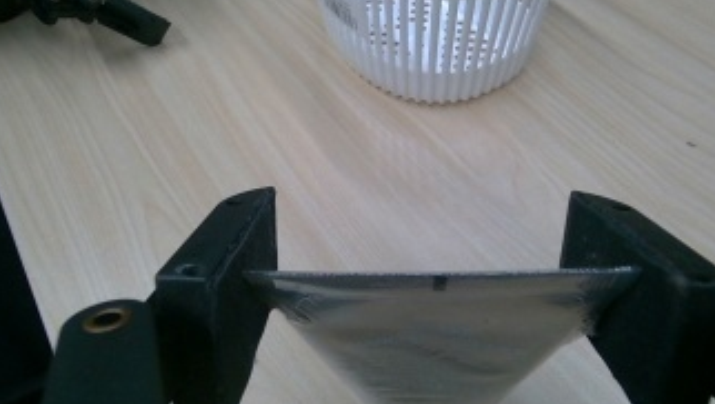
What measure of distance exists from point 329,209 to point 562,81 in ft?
0.558

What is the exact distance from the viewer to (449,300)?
7.0 cm

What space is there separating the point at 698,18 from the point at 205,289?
38.3cm

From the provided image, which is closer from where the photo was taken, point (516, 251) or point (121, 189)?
point (516, 251)

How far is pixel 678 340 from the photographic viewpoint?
0.066 metres

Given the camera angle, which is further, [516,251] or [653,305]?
[516,251]

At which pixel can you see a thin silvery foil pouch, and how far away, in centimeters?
[436, 347], 7.9 centimeters

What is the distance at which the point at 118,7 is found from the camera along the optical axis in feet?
1.015

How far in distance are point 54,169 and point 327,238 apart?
0.174m

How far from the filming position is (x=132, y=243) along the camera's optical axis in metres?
0.265

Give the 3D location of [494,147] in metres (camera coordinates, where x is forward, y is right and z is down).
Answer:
(0.278, 0.080, -0.032)

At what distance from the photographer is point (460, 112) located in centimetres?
29.3

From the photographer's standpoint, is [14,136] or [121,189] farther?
[14,136]

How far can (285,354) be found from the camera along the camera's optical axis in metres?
0.230

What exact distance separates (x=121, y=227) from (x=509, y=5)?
23.7 cm

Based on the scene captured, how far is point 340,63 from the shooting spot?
32.1 cm

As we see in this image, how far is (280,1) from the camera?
357mm

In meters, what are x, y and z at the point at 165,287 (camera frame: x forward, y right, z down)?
(0.068, -0.026, 0.012)
